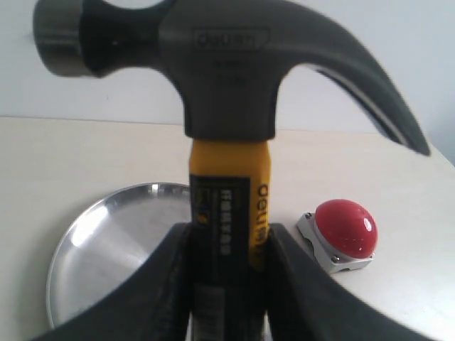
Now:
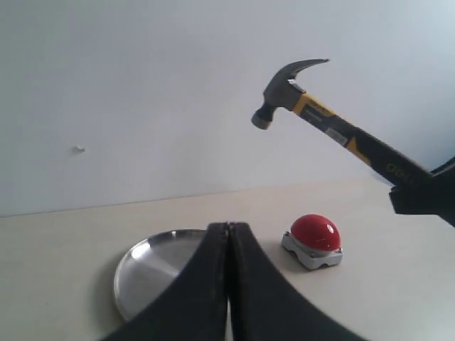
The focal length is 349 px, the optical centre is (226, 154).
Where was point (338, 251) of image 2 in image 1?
[369, 256]
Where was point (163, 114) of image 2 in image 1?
hidden
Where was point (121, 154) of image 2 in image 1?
hidden
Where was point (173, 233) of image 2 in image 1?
[155, 187]
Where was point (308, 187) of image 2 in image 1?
[341, 138]
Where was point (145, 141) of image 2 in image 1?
hidden
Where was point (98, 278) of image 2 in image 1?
[30, 250]
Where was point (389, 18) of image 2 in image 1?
out of view
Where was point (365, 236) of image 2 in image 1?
[400, 227]
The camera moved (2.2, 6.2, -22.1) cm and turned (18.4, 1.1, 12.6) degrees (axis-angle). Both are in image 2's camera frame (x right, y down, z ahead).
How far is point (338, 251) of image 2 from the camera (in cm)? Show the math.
In image 1: (369, 256)
Lens distortion: small
Corrected for the turn = (369, 256) rotated by (-18.4, -1.1, -12.6) degrees = (416, 352)
Disparity in y = 352 - 251 = 101 px
Pixels from centre = 352 - 154 = 198 px
Depth = (focal length * move down - pixels from centre * move ahead) / disparity = (349 * 6.2 - 198 * (-22.1)) / 101 = (2163.8 - (-4375.8)) / 101 = 6539.6 / 101 = 64.7 cm
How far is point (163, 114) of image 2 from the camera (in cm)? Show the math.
In image 1: hidden, so can't triangulate
Depth by eye ~ 68.2 cm
